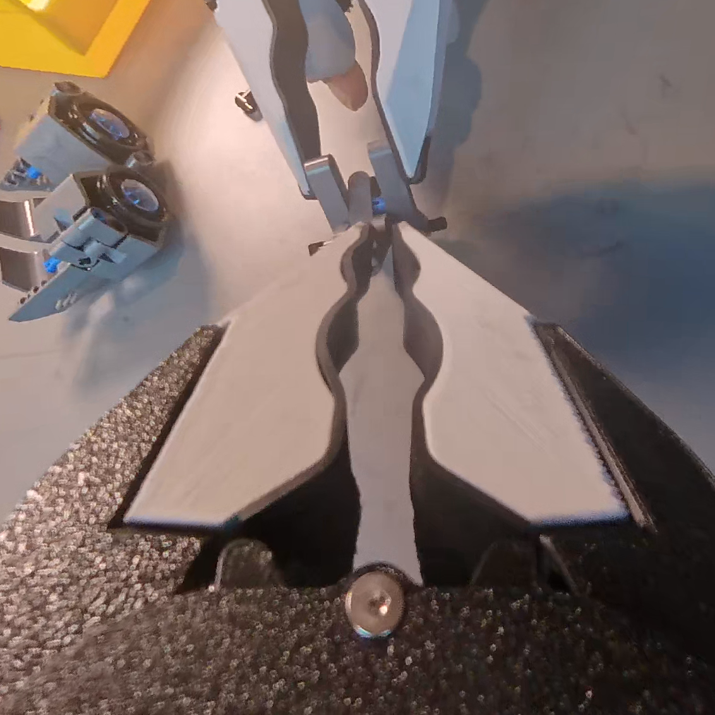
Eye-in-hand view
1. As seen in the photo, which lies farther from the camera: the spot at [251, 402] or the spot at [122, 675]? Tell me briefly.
Probably the spot at [251, 402].
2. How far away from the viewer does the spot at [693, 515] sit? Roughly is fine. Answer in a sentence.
I'd say 7 cm.
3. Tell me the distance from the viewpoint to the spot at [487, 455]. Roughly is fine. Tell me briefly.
7 cm or so.
